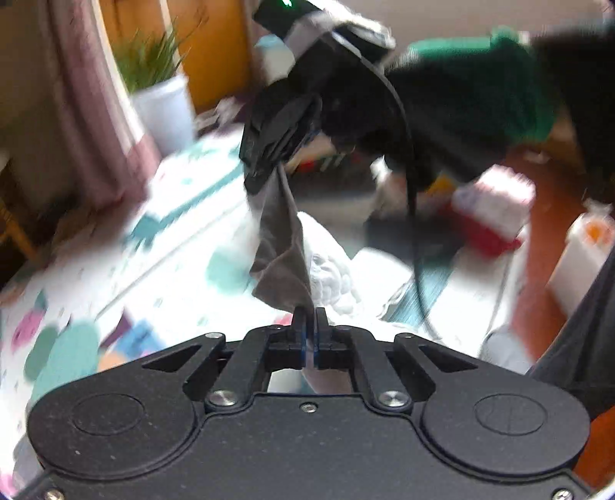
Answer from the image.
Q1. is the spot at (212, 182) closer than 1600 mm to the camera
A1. yes

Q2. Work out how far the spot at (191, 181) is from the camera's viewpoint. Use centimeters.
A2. Around 99.2 cm.

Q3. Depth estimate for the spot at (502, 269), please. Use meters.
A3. That's 0.550 m.

